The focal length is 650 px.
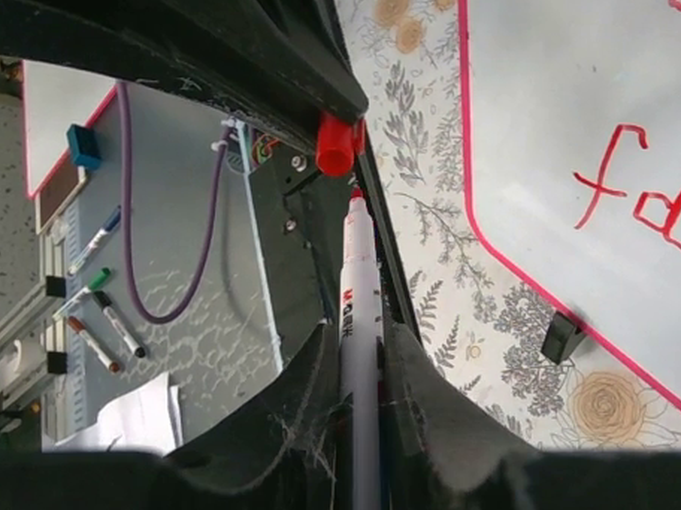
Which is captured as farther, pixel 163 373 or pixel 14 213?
pixel 14 213

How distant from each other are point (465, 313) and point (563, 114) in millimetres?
181

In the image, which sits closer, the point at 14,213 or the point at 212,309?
the point at 212,309

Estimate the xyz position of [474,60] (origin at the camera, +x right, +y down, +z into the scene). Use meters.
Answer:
(0.066, -0.096, 0.318)

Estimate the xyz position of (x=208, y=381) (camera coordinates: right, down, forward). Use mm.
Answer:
(-123, 118, 610)

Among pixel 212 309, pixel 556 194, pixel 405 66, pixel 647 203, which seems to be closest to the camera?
pixel 647 203

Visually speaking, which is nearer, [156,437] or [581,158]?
[581,158]

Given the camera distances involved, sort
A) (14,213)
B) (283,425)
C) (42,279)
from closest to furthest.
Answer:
(283,425), (42,279), (14,213)

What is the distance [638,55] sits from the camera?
0.231 meters

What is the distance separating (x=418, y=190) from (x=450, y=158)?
0.034 m

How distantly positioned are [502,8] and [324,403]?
23.6 centimetres

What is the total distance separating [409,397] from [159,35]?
4.69 inches

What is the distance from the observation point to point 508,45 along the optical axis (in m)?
0.290

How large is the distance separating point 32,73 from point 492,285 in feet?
3.290

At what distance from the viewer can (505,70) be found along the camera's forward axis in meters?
0.300

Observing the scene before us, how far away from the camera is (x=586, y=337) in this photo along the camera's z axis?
368 mm

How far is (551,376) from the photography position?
0.378 metres

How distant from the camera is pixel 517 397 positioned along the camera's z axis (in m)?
0.392

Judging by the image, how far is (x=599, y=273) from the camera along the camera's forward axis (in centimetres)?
31.0

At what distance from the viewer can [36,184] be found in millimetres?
1003

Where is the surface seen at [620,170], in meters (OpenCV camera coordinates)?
(0.118, -0.035, 0.266)

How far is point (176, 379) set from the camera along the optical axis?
64.8cm

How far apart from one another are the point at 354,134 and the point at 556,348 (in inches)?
8.04
